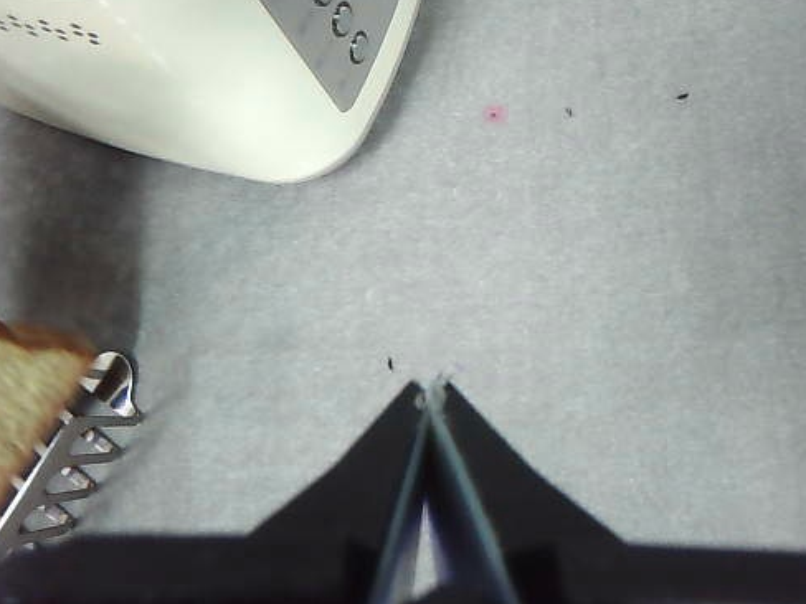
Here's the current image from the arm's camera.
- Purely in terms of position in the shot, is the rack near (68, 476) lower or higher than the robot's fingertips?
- In the shot, the rack near (68, 476) appears lower than the robot's fingertips.
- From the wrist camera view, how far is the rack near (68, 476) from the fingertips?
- I'd put it at 29.5 cm.
